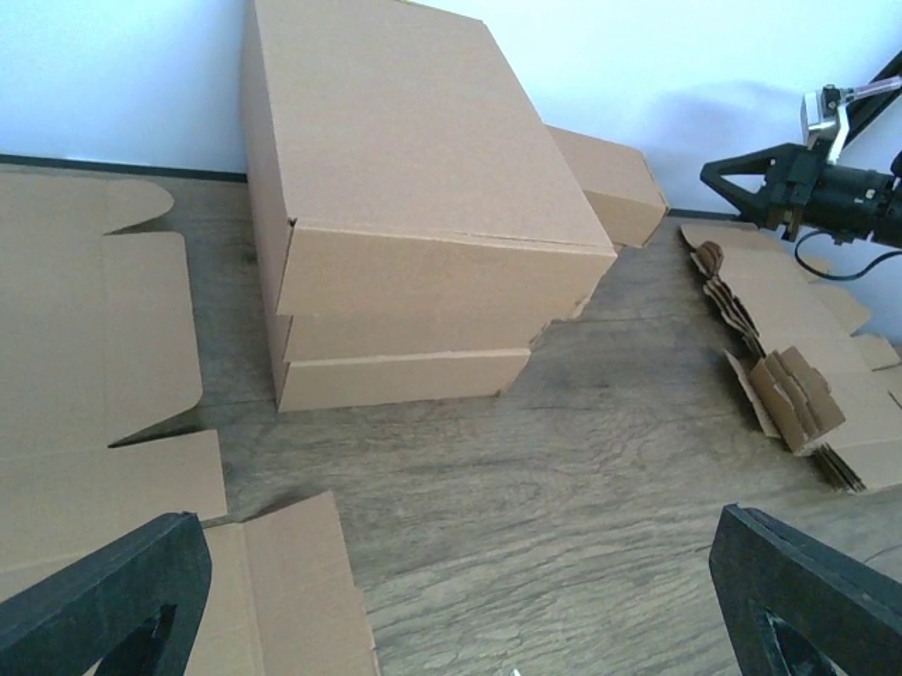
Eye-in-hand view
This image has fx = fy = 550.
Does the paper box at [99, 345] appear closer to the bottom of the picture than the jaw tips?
no
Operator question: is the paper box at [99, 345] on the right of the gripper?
no
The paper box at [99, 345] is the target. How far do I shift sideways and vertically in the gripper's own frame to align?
left by 23.6 cm; down by 8.2 cm
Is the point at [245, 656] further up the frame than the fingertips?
no
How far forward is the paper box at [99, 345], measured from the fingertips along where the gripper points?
25.4 cm
